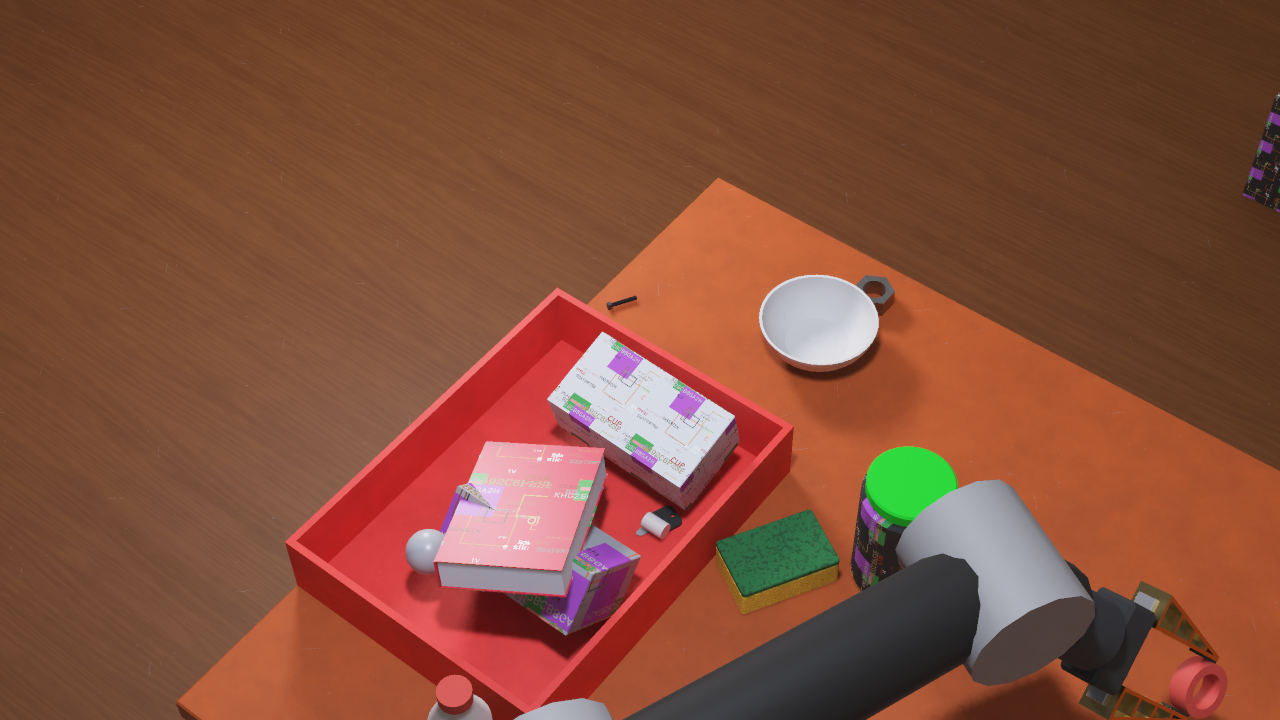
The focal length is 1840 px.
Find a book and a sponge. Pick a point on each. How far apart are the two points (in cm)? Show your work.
Book: at (523, 520), depth ≈ 167.8 cm
Sponge: at (776, 561), depth ≈ 174.2 cm
Difference across the image ≈ 24.0 cm
Depth difference = 174.2 − 167.8 = 6.4 cm
Distance = √(difference across the image² + depth difference²) = √(24.0² + 6.4²) = 24.8 cm
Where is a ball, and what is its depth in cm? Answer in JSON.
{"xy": [423, 550], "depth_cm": 168.8}
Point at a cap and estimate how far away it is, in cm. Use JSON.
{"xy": [655, 525], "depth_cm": 178.7}
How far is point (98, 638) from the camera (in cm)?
245.8
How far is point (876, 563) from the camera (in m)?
1.704
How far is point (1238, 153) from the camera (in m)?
3.017
